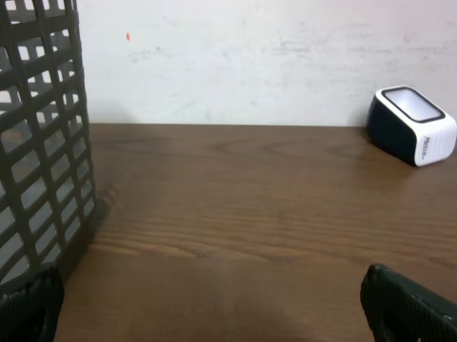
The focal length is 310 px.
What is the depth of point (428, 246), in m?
0.33
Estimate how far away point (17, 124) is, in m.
0.20
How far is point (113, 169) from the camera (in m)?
0.48
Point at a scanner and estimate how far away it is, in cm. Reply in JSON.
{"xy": [413, 125], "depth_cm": 44.4}
